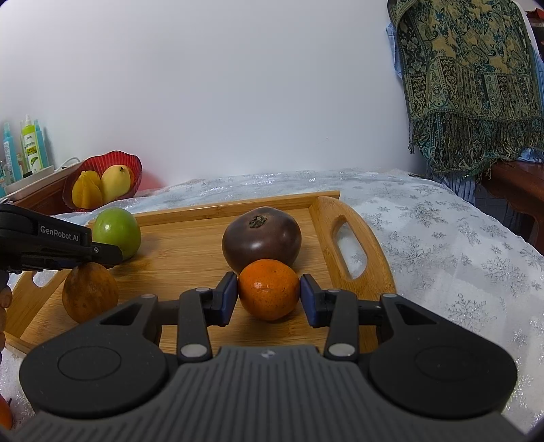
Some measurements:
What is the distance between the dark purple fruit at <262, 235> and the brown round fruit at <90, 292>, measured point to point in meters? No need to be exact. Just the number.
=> 0.14
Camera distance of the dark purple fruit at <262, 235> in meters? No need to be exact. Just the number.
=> 0.19
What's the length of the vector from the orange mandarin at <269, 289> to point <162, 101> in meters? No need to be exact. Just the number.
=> 0.64
